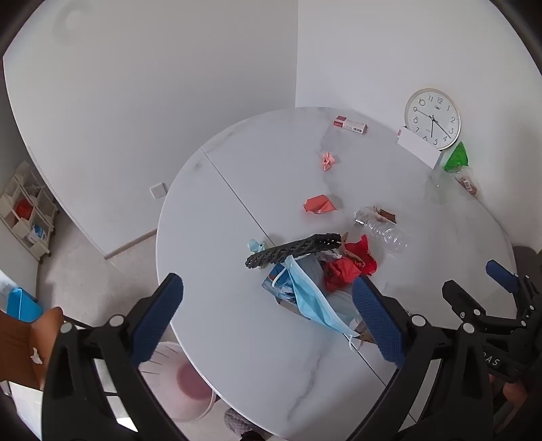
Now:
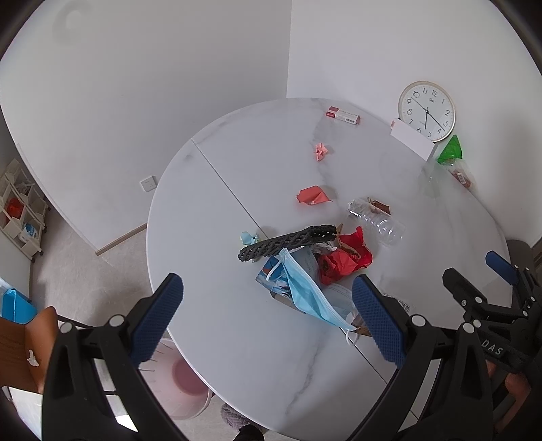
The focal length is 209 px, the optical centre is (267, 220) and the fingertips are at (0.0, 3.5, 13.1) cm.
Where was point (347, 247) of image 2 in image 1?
[352, 255]
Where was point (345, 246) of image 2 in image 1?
[349, 254]
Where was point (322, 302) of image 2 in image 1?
[326, 308]
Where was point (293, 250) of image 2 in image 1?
[298, 258]
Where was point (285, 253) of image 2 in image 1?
[291, 260]
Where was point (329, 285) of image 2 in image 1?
[333, 292]
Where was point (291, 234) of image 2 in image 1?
[297, 241]
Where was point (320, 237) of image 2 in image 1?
[325, 245]
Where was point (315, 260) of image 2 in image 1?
[320, 267]
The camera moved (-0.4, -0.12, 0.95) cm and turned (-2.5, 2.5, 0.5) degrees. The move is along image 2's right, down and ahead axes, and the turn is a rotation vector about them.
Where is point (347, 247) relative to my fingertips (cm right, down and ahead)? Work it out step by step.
In image 1: (352, 255)
Lens distortion: small
Without the rotation = (352, 255) rotated by (2.5, -2.5, -0.5) degrees = (341, 245)
Shift in x = 341 - 347 = -6 px, too small to triangulate
Estimated depth: about 33.6 cm
Right of the camera: about 13.7 cm
Down from the camera: about 4.6 cm
From the fingertips = (right, down, depth) - fingertips = (13.7, 4.6, 33.6) - (0.0, 3.5, 13.1) = (13.7, 1.1, 20.5) cm
Between the fingers? no
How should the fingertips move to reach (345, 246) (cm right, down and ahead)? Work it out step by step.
In image 1: (349, 254)
Lens distortion: small
Without the rotation = (349, 254) rotated by (2.5, -2.5, -0.5) degrees = (338, 244)
Shift in x = 338 - 345 = -7 px, too small to triangulate
Estimated depth: about 33.8 cm
Right of the camera: about 13.3 cm
Down from the camera: about 4.5 cm
From the fingertips = (right, down, depth) - fingertips = (13.3, 4.5, 33.8) - (0.0, 3.5, 13.1) = (13.3, 1.0, 20.7) cm
Between the fingers? no
